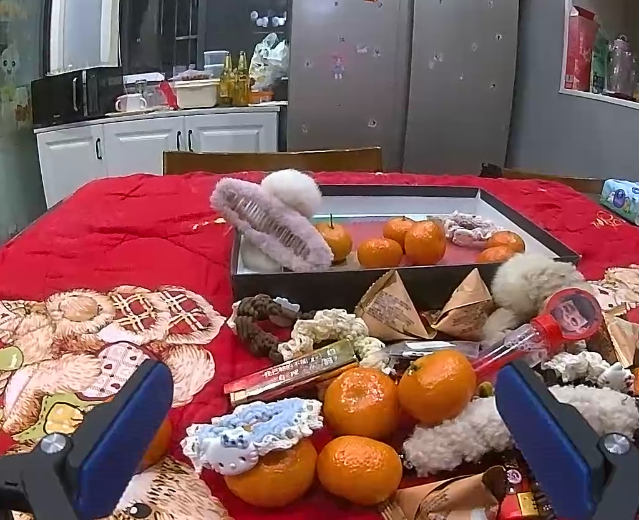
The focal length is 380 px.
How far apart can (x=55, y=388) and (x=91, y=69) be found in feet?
6.135

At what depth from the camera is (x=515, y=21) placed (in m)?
1.151

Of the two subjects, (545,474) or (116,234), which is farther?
(116,234)

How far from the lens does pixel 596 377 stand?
16.1cm

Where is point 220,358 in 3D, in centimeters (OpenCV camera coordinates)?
(-6.4, 6.3, 23.5)

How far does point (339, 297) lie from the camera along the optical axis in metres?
0.274

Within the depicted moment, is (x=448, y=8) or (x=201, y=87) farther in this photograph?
(x=201, y=87)

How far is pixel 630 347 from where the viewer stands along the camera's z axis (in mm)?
173

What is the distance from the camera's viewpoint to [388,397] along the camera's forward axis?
17.6cm

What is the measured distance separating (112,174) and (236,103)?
2.337 feet

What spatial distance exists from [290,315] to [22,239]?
14.89 inches

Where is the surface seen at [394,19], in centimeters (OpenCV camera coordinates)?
(26.1, -85.3, 114.8)

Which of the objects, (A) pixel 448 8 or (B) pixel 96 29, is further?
(B) pixel 96 29

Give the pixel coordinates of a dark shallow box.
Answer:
(533, 220)

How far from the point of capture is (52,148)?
156.9cm

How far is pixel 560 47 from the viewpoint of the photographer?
1.027 meters

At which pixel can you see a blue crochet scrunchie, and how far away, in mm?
(249, 433), 142 mm

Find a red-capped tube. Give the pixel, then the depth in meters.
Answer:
[570, 314], 0.196 meters

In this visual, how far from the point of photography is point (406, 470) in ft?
0.537

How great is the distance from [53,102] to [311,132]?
1.363m
